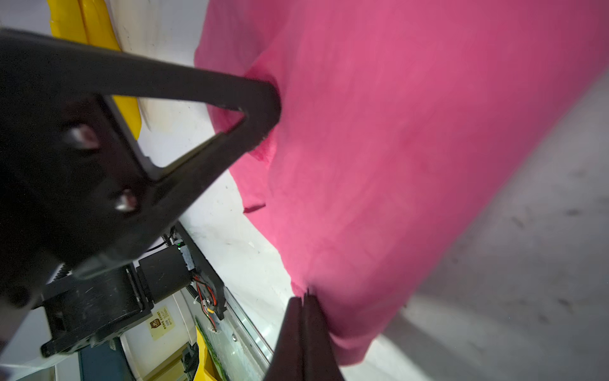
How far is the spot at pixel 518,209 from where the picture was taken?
4.7 centimetres
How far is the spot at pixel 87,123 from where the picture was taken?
6.2 centimetres
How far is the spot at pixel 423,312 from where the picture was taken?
7.3 centimetres
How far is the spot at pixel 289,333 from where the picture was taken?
7.1 centimetres
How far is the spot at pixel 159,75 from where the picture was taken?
6.4 centimetres
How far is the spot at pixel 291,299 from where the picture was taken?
8.8 centimetres
